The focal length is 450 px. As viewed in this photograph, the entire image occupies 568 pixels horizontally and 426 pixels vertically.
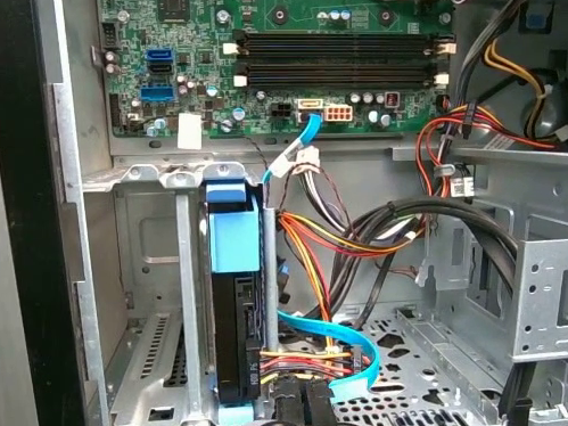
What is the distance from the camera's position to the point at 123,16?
0.991 feet

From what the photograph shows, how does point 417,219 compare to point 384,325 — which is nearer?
point 417,219

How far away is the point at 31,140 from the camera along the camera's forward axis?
0.16m

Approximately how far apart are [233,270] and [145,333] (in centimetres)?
14.7

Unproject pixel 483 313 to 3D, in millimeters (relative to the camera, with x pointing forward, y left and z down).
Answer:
(302, -134, 68)

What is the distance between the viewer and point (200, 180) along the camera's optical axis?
0.19m

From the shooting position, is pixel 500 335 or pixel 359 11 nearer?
pixel 500 335

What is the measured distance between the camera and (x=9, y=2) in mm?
154

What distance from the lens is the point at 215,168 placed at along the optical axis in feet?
0.62

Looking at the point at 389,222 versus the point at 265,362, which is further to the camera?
the point at 389,222

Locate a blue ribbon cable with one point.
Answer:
[350, 333]

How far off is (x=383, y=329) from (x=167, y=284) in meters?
0.17

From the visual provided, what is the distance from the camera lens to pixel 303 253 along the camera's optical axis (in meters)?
0.29

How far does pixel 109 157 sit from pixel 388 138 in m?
0.21

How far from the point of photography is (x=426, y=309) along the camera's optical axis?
1.243ft

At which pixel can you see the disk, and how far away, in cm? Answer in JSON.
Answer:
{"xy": [237, 310], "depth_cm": 20.5}

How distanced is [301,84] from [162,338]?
0.20 meters

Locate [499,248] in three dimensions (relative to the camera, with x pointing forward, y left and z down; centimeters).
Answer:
(25.9, -12.3, 2.1)

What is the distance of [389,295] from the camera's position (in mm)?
379
